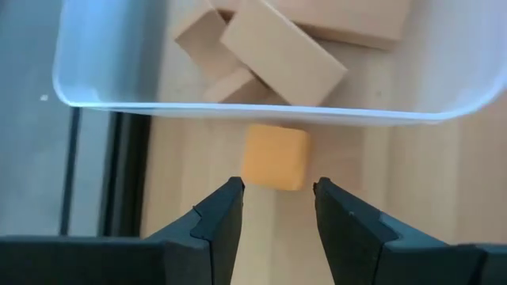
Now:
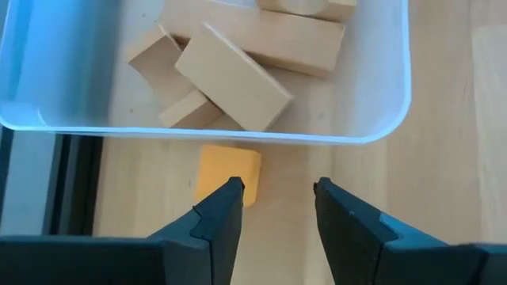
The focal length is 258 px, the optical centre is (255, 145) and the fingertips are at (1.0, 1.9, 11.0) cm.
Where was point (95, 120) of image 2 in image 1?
[144, 99]
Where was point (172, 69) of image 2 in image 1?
[218, 44]
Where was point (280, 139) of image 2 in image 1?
[332, 115]
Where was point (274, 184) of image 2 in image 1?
[325, 167]
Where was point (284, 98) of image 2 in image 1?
[340, 71]
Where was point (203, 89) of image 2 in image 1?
[249, 64]
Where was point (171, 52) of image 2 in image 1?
[217, 27]
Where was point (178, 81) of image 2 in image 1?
[224, 57]
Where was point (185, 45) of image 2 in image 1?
[230, 19]
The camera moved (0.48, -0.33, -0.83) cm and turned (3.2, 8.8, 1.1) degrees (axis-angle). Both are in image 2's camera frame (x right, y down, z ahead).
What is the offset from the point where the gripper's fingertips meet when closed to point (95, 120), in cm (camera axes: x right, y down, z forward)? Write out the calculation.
In image 1: (144, 99)
Lens distortion: small
Corrected for the turn = (144, 99) rotated by (-3.2, -8.8, -1.1) degrees = (94, 113)
Disparity in y = 113 − 120 = -7 px, too small to triangulate
Estimated depth ≈ 16.8 cm
Right of the camera ≈ -10.6 cm
Down from the camera ≈ -1.6 cm
From the fingertips = (right, down, depth) − fingertips = (-10.6, -1.6, 16.8) − (1.0, 1.9, 11.0) = (-11.6, -3.5, 5.8) cm
Would closing now pinch that exact spot? no
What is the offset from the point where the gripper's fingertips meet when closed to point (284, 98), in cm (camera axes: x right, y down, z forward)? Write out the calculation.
In image 1: (340, 71)
Lens distortion: small
Corrected for the turn = (340, 71) rotated by (-3.2, -8.8, -1.1) degrees = (296, 88)
Disparity in x = 296 − 284 = 12 px
Pixels from centre = 296 − 255 = 41 px
Depth = (focal length × move right − pixels from centre × move ahead) / disparity = (258 × 0.48 − 41 × (-0.83)) / 12 = (123.84 − (-34.03)) / 12 = 157.87 / 12 = 13.2 cm
Right of the camera = (x − centre x) × depth / focal length = (284 − 255) × 13.2 / 258 = 1.5 cm
Down from the camera = (y − centre y) × depth / focal length = (98 − 145) × 13.2 / 258 = -2.4 cm
From the fingertips = (right, down, depth) − fingertips = (1.5, -2.4, 13.2) − (1.0, 1.9, 11.0) = (0.5, -4.3, 2.2) cm
Would closing now pinch that exact spot? no
